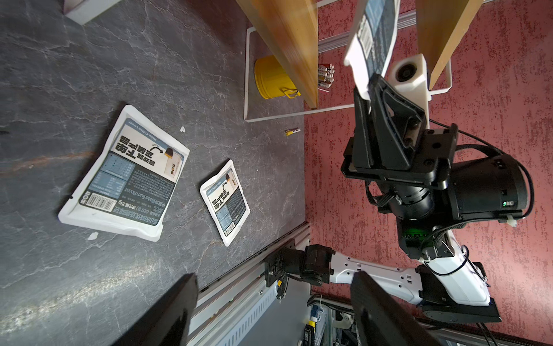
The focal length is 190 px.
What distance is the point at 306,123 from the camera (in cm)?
88.6

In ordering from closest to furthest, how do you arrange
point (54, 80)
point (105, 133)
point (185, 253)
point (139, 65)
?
1. point (54, 80)
2. point (105, 133)
3. point (139, 65)
4. point (185, 253)

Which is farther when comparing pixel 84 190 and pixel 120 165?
pixel 120 165

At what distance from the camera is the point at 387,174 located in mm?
193

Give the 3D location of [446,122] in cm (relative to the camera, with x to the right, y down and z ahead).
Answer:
(59.5, -16.0, 66.8)

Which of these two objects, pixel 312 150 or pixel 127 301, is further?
pixel 312 150

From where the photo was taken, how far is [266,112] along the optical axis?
1.731 ft

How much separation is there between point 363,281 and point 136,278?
255mm

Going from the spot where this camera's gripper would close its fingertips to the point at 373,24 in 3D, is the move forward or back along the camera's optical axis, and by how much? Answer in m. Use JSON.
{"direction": "forward", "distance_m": 0.024}

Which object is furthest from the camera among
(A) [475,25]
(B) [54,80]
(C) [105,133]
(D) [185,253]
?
(A) [475,25]

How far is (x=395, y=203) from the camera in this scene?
24.2cm

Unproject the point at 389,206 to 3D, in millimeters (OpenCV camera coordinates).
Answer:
(156, 43, 262)

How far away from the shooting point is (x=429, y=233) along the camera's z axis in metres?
0.258

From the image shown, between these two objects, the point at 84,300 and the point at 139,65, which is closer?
the point at 84,300

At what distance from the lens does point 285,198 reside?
63.2 centimetres

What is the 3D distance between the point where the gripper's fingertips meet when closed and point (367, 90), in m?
0.146

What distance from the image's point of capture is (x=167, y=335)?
0.233 feet

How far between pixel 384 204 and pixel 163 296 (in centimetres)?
24.8

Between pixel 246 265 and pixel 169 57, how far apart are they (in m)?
0.383

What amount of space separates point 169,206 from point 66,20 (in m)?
0.203

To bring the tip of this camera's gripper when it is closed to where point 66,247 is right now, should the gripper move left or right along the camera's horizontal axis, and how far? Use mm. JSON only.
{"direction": "left", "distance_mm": 188}

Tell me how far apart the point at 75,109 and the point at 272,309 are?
552 millimetres

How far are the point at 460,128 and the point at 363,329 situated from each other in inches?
33.15

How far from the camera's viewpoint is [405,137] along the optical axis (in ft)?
0.609

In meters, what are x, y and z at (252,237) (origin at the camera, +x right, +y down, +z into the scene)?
(-0.050, 0.143, 0.449)

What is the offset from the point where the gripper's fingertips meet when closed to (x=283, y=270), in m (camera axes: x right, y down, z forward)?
(0.025, 0.206, 0.443)

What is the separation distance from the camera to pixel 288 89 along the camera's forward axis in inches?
18.31
